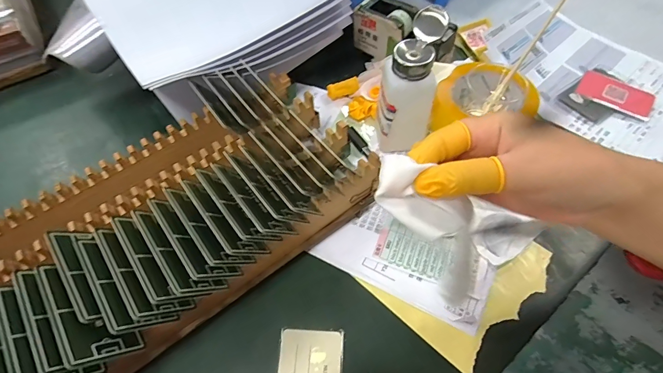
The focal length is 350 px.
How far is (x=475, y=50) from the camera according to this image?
50.2 centimetres

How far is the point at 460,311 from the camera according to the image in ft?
1.072

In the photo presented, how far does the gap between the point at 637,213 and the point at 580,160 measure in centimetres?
5.7

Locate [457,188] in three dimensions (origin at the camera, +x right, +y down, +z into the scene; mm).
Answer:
(74, 1, 205)

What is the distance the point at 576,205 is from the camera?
0.695 ft

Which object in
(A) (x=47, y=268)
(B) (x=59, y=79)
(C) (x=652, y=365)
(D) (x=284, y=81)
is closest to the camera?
(A) (x=47, y=268)

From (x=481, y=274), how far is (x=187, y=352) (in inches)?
11.25

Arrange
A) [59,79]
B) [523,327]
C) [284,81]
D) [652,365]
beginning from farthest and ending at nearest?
[652,365] > [59,79] > [284,81] > [523,327]

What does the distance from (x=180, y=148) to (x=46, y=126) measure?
0.264m

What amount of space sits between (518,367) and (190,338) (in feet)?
3.115

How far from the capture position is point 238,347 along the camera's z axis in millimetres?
318

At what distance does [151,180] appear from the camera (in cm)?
32.5

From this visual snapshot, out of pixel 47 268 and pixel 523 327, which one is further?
pixel 523 327

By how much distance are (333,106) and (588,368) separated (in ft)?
3.388

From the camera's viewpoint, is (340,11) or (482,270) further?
(340,11)

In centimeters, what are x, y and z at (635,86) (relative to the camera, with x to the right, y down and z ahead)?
(40.4, -13.3, 46.5)

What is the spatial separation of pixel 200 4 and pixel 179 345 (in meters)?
0.364

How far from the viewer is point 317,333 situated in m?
0.320

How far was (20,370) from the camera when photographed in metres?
0.214

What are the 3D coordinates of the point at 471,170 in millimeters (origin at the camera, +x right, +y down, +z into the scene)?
(81, -9, 201)

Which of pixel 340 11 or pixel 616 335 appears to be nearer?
pixel 340 11

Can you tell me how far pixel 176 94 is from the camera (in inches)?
16.14

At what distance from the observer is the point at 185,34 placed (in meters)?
0.387
